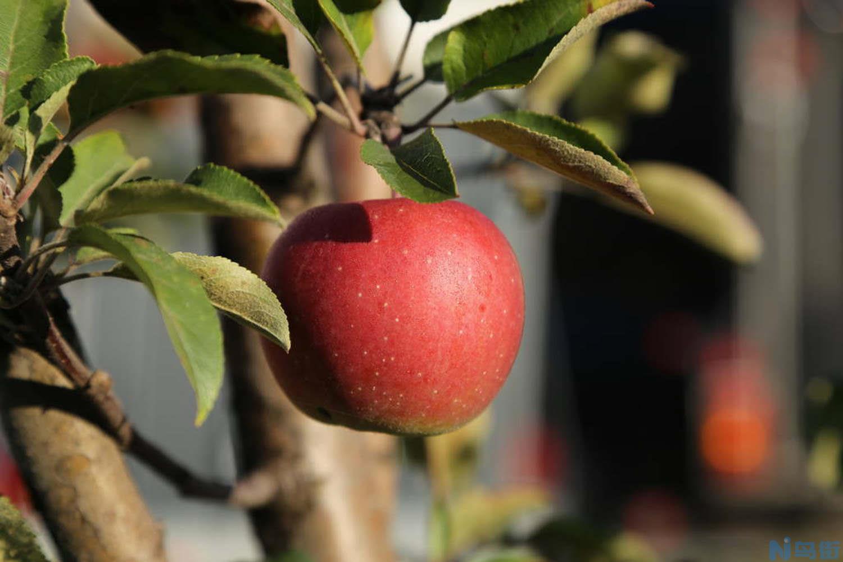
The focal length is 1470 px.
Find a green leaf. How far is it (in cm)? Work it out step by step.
Location: (177, 82)
Endpoints: (71, 91), (291, 74)
Apparent size = sqrt((291 - 71)^2 + (91 - 74)^2) = 221 px
Actual size ≈ 6.1 cm
Distance from the camera = focal length * actual size / apparent size = 1470 * 6.1 / 221 = 40.6 cm
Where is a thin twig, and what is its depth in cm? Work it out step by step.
Location: (129, 434)
Endpoints: (38, 302), (255, 506)
Apparent size = sqrt((255 - 38)^2 + (506 - 302)^2) = 298 px
Actual size ≈ 10.3 cm
Distance from the camera = focal length * actual size / apparent size = 1470 * 10.3 / 298 = 50.8 cm
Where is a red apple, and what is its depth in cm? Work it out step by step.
Location: (396, 315)
Endpoints: (282, 305), (522, 320)
Apparent size = sqrt((522 - 282)^2 + (320 - 305)^2) = 240 px
Actual size ≈ 7.7 cm
Distance from the camera = focal length * actual size / apparent size = 1470 * 7.7 / 240 = 47.2 cm
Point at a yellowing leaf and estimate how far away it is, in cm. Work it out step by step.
Location: (560, 152)
Endpoints: (455, 123), (649, 207)
Apparent size = sqrt((649 - 455)^2 + (207 - 123)^2) = 211 px
Actual size ≈ 6.1 cm
Distance from the camera = focal length * actual size / apparent size = 1470 * 6.1 / 211 = 42.5 cm
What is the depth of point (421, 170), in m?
0.428
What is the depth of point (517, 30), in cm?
46.8
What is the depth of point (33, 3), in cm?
41.9
